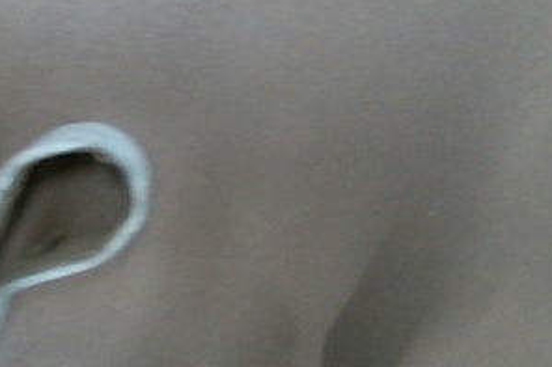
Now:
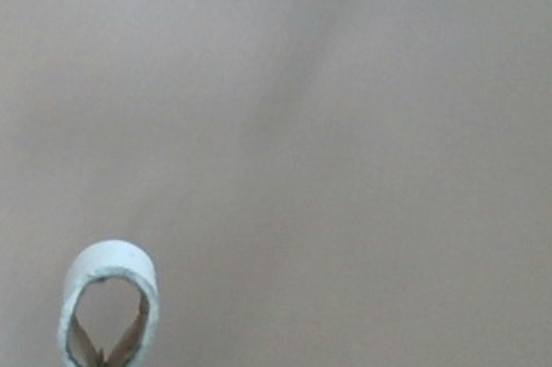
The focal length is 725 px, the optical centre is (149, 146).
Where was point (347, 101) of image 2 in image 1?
out of view
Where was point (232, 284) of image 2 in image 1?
out of view
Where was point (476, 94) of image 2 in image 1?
out of view
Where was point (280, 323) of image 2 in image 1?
out of view
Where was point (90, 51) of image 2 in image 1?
out of view
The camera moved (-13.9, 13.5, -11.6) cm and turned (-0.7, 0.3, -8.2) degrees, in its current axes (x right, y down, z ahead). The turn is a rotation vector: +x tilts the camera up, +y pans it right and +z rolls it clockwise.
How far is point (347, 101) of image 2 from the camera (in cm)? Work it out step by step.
Same point in image 1: out of view, so can't triangulate
Depth by eye ~ 27.8 cm
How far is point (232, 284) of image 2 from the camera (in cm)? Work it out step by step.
Same point in image 1: out of view, so can't triangulate
Depth by eye ~ 29.0 cm
